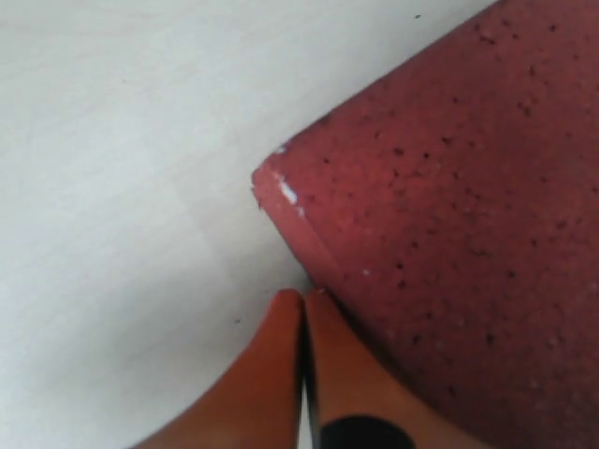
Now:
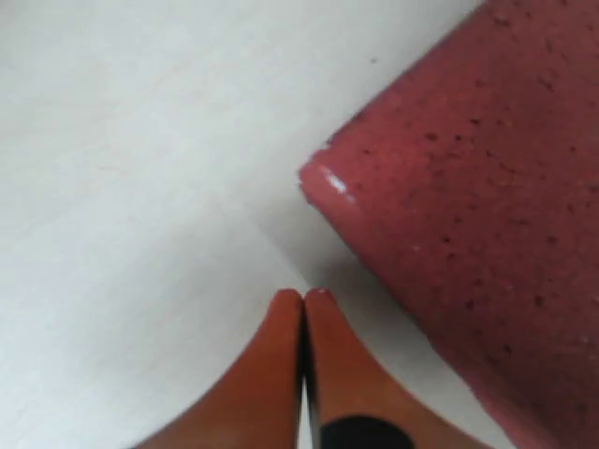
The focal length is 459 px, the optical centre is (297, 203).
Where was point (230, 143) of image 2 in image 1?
[254, 75]
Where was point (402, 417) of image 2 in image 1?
on the gripper
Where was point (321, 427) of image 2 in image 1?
on the gripper
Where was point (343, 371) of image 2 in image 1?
on the gripper
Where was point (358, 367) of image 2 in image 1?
on the gripper
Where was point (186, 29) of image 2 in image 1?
out of view
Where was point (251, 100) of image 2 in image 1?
[280, 34]
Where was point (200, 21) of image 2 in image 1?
out of view
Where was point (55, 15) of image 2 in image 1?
out of view
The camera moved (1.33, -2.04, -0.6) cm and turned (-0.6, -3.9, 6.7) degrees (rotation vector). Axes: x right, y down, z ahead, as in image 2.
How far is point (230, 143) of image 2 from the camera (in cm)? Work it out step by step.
Match in image 1: (254, 75)
Lens distortion: small
Corrected for the turn = (254, 75) rotated by (0.6, 3.9, -6.7) degrees = (270, 75)
Shift in y = 75 - 143 = -68 px
Pixels from centre = 75 - 203 = -128 px
Depth = (focal length * move down - pixels from centre * move ahead) / shift = (459 * (-2.04) - (-128) * (-0.6)) / (-68) = (-936.36 - 76.8) / (-68) = -1013.16 / (-68) = 14.9 cm
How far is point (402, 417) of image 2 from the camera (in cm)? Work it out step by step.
Match in image 1: it moves with the camera, so can't triangulate
Depth by eye ≈ 6.5 cm
